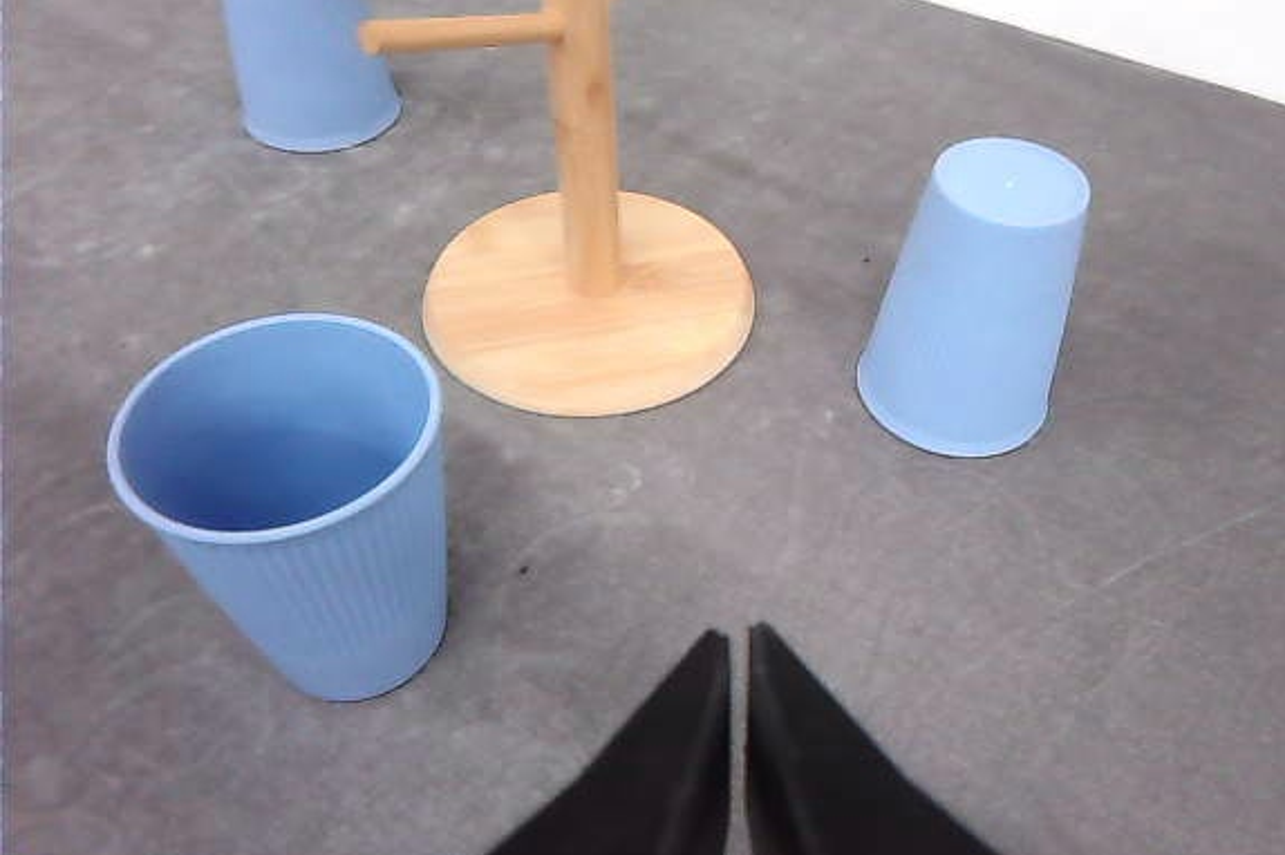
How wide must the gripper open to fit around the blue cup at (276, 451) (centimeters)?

about 11.2 cm

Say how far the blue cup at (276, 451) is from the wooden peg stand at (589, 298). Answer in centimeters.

about 16.6 cm

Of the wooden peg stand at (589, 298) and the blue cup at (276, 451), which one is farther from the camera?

the wooden peg stand

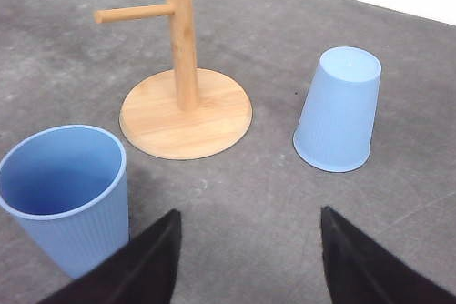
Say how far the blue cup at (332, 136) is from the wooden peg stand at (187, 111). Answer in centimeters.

about 16.5 cm

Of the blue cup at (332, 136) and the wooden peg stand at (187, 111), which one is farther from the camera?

the wooden peg stand

